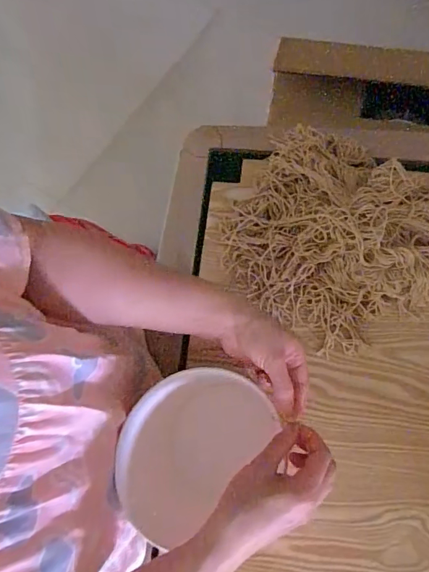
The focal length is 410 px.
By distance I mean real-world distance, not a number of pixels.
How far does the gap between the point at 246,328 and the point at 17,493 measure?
8.07 inches

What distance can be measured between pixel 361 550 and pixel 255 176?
0.509 meters

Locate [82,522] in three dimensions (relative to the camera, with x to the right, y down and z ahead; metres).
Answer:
(-0.093, 0.183, 0.369)

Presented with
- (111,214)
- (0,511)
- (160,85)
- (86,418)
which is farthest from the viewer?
(111,214)

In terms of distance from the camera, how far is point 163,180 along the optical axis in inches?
24.82

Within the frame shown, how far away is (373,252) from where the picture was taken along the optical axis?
0.500m

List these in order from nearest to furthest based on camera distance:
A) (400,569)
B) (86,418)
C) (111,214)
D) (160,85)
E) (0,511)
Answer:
(0,511) < (86,418) < (400,569) < (160,85) < (111,214)

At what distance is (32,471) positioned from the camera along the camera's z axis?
12.62 inches

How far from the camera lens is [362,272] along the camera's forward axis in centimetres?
51.1

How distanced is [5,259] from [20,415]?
12.4cm

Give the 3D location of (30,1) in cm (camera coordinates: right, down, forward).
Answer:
(-17.7, -29.6, 45.1)

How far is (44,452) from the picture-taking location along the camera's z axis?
32.8cm

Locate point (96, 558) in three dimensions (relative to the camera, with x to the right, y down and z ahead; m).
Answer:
(-0.087, 0.225, 0.391)

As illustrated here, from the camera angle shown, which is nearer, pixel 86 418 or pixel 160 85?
pixel 86 418

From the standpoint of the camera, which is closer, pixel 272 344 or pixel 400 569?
pixel 272 344

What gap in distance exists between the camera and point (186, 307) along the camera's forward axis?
410mm

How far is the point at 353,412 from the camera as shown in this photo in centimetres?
52.1

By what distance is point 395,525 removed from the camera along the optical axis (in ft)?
1.591

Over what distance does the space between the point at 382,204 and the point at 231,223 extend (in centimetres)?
21.4

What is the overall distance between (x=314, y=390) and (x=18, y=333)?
35.6cm

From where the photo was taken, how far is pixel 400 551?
479 mm

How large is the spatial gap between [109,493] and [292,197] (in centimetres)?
39.8

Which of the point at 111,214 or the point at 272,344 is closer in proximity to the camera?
the point at 272,344
